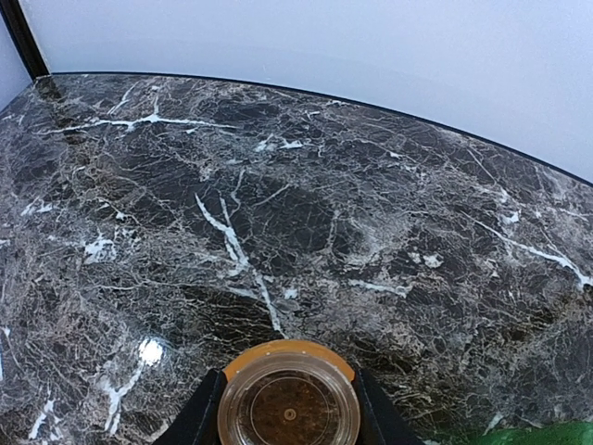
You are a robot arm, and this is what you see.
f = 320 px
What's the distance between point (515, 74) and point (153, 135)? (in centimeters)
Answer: The distance is about 38.6 centimeters.
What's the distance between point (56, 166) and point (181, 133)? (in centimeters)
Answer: The distance is about 14.7 centimeters.
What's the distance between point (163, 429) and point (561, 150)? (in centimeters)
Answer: The distance is about 48.8 centimeters.
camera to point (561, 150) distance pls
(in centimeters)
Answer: Maybe 28.8 centimeters.
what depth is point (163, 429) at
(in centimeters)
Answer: It's roughly 15.5 centimeters from the lens.
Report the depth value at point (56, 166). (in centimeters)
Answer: I'd say 27.8 centimeters.
